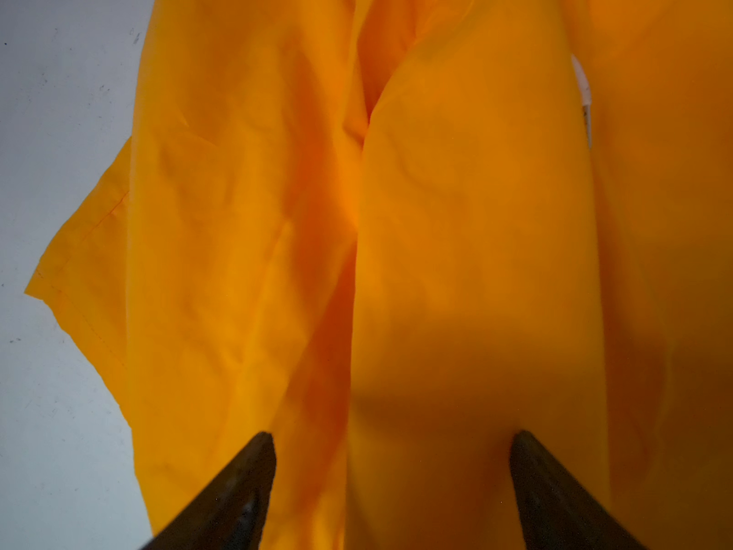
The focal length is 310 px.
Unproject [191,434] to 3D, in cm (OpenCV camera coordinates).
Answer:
(-7.2, 6.2, 13.6)

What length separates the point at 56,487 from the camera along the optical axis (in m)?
0.204

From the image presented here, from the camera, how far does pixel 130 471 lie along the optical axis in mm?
189

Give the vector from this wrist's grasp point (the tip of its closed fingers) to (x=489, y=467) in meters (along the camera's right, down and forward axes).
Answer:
(0.032, 0.009, 0.002)

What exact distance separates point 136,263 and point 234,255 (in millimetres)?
42

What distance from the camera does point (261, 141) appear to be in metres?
0.136

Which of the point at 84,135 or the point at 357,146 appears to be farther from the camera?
the point at 84,135

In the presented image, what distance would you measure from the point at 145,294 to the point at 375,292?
10.0 centimetres

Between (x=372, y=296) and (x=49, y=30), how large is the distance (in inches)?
15.43

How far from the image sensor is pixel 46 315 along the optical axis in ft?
0.759

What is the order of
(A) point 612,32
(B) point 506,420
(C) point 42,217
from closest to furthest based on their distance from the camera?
1. (B) point 506,420
2. (A) point 612,32
3. (C) point 42,217

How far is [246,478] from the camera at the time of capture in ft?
0.263

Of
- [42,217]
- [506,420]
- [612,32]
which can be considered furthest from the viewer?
[42,217]

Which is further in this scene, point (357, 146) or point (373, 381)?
point (357, 146)

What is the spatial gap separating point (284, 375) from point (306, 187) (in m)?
0.073

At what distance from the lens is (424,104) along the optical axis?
0.116 meters

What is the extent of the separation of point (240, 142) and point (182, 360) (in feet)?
0.295

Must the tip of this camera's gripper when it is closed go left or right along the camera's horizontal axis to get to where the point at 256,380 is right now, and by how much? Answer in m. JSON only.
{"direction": "left", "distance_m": 0.051}

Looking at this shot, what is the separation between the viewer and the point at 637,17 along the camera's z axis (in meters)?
0.120

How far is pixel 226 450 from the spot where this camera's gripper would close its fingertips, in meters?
0.076

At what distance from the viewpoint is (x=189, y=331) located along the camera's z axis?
137 millimetres

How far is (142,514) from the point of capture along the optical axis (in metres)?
0.182

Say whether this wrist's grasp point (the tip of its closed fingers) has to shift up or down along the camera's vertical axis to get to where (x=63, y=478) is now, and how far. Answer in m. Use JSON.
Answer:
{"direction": "down", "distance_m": 0.064}

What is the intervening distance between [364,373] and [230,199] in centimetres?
9.0

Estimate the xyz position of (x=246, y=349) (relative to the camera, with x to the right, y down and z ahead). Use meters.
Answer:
(-0.048, 0.028, 0.132)

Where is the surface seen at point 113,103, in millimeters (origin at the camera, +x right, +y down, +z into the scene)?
(-189, -122, 250)

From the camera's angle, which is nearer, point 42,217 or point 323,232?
point 323,232
